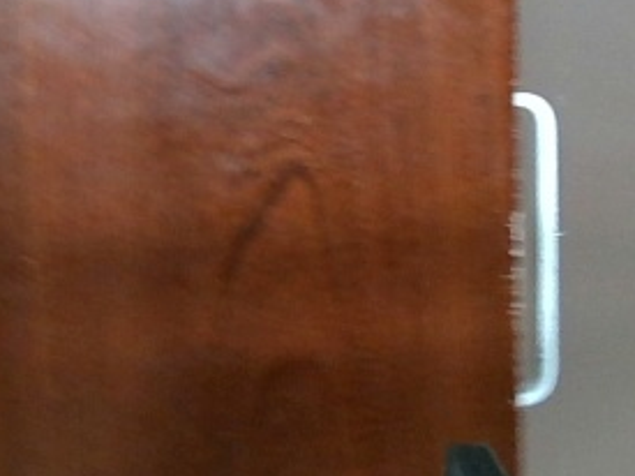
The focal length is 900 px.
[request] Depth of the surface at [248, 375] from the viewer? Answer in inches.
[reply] 16.4 in.
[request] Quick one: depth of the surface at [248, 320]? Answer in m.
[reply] 0.410 m.
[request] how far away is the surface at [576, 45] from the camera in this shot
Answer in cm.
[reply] 61.0 cm.
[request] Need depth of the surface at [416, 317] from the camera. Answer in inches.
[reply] 16.5 in.
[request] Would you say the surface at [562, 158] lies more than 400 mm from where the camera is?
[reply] Yes.
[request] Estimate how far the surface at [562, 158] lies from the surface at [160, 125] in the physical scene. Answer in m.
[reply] 0.338 m.
